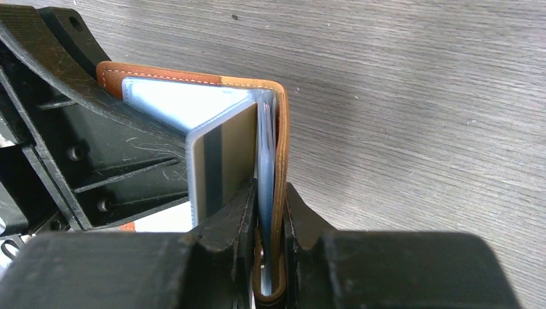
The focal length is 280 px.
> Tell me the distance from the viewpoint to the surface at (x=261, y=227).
11.1 centimeters
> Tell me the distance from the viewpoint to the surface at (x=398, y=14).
17.8 centimeters
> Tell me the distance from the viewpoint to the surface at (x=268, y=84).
13.8 centimeters
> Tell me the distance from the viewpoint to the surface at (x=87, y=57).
13.1 centimeters
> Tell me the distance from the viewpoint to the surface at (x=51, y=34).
11.7 centimeters
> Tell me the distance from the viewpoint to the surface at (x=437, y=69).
17.5 centimeters
